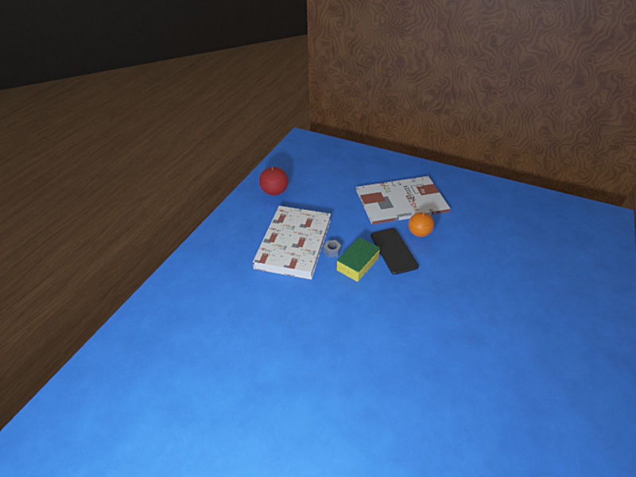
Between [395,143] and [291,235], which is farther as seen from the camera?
[395,143]

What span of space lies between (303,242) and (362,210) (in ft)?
0.723

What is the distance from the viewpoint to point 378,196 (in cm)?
123.9

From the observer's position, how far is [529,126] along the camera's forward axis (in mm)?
1322

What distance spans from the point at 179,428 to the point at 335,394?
0.954 feet

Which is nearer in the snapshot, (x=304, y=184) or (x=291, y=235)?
(x=291, y=235)

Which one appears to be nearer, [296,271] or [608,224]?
[296,271]

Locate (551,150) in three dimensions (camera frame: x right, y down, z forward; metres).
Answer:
(0.714, -0.269, 1.342)

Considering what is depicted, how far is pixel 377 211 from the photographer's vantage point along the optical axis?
3.916ft

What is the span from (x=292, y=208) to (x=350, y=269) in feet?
0.868

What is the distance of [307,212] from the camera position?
1.171 meters

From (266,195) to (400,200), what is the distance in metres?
0.380

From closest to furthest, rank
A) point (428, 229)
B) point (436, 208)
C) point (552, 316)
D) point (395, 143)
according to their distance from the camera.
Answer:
point (552, 316) → point (428, 229) → point (436, 208) → point (395, 143)

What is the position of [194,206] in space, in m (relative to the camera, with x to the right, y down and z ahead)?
(-0.726, -0.189, 2.574)

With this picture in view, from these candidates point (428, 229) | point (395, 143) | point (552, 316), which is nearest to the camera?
point (552, 316)

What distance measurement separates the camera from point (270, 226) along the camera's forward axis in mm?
1133

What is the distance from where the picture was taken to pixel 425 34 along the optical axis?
128.2cm

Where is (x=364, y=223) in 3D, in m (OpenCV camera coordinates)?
(0.125, -0.039, 1.176)

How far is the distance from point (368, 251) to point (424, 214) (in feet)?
0.619

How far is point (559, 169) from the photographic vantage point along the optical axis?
1.370 metres

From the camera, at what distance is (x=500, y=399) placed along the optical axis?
32.55 inches

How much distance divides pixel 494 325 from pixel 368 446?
15.06 inches

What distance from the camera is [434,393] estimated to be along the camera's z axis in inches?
32.95
